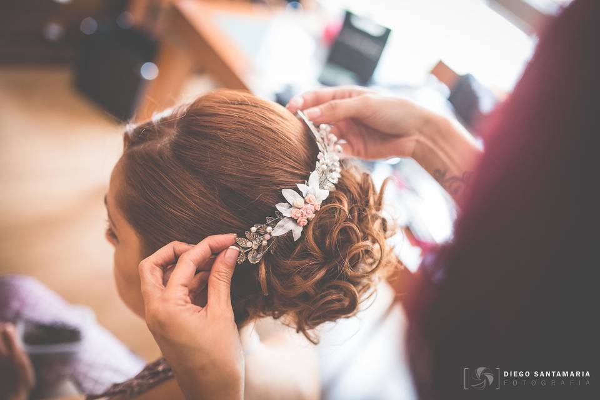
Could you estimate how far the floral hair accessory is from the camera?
431 mm
